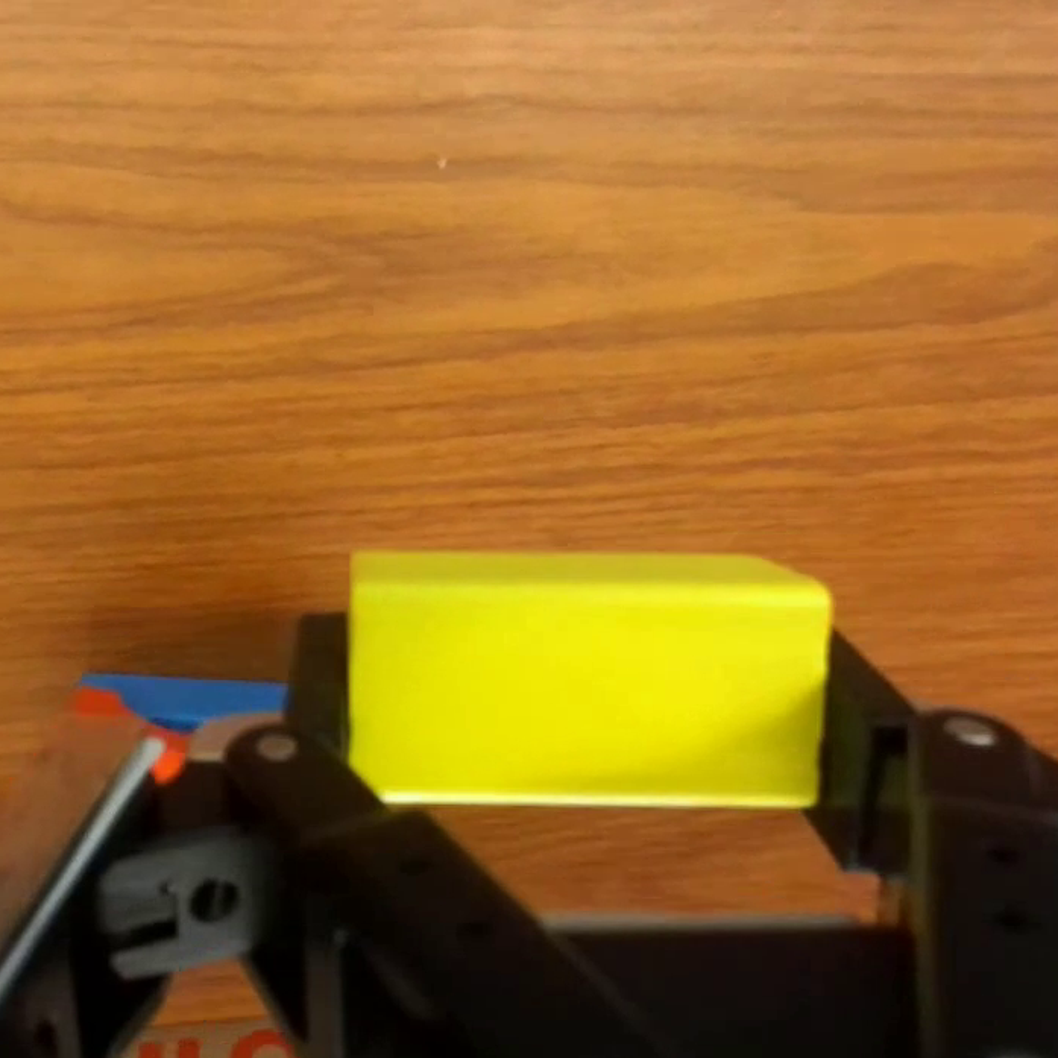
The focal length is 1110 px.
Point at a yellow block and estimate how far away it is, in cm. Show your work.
Pixel: (591, 679)
Opposite edges: (350, 676), (828, 682)
Apparent size = sqrt((828 - 350)^2 + (682 - 676)^2) = 478 px
Physical size ≈ 6.1 cm
Depth = focal length * physical size / apparent size = 1110 * 6.1 / 478 = 14.2 cm
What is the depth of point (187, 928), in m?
0.12
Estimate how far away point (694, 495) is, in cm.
29.5
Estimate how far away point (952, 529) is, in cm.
30.4
